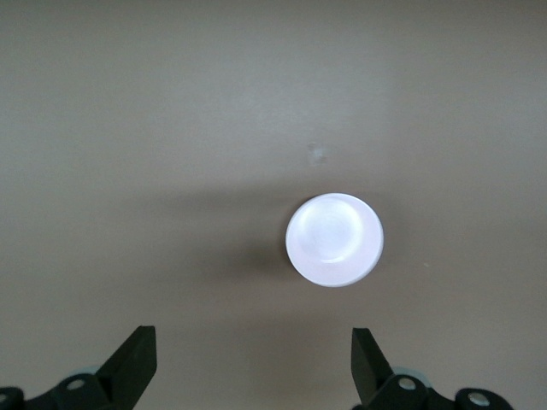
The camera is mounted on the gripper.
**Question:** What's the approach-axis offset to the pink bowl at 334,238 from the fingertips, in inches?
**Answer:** ~11.6 in

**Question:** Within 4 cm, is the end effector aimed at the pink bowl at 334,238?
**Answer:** no

